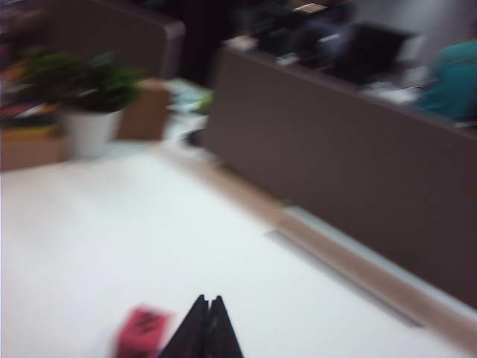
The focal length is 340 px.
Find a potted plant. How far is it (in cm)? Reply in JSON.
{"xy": [95, 89], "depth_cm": 83.1}
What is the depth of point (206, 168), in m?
1.031
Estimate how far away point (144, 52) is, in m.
1.073
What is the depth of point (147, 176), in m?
0.906
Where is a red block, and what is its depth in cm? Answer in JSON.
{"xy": [139, 338], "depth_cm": 38.6}
